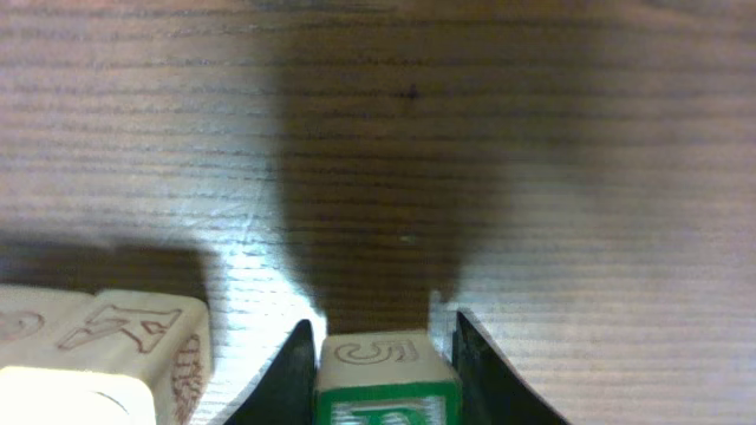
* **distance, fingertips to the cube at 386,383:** 0.8 in
